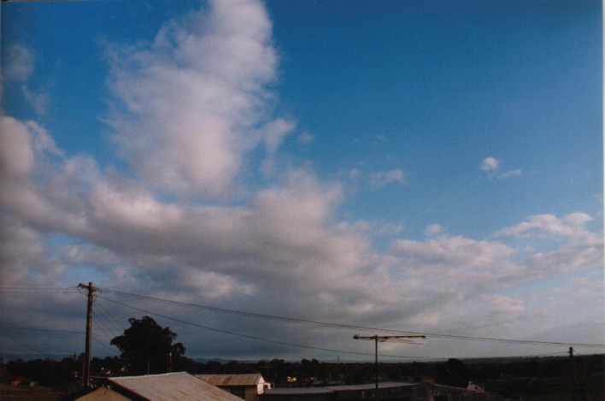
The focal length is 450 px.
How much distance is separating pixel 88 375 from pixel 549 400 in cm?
5568

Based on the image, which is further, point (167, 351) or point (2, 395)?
point (167, 351)

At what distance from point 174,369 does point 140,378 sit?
50.4 metres

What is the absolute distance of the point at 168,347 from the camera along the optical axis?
7019 cm

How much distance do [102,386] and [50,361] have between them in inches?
2254

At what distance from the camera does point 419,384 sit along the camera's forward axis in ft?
134

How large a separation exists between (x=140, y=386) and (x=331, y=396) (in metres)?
25.7

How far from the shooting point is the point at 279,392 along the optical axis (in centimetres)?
4578

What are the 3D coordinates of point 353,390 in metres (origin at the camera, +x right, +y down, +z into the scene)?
(4.81, 17.95, 42.72)

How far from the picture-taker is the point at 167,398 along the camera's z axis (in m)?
22.8

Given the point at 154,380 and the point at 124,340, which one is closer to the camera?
the point at 154,380

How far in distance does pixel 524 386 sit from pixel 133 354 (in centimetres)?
6458

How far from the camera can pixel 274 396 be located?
4466 cm

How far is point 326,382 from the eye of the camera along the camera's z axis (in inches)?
2837

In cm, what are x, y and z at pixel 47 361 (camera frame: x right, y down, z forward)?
(-3774, 2377, 6681)

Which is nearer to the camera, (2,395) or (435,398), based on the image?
(2,395)

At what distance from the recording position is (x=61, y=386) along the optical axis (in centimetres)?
6319

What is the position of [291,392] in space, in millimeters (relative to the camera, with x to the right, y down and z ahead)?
(-1061, 19092, 44844)

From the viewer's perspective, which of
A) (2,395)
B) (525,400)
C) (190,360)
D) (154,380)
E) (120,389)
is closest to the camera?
(2,395)

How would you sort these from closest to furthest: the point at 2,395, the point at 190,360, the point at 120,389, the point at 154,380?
the point at 2,395, the point at 120,389, the point at 154,380, the point at 190,360

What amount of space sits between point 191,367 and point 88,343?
55019 mm

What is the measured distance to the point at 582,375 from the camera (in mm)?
42469

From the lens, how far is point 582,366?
43.7 m
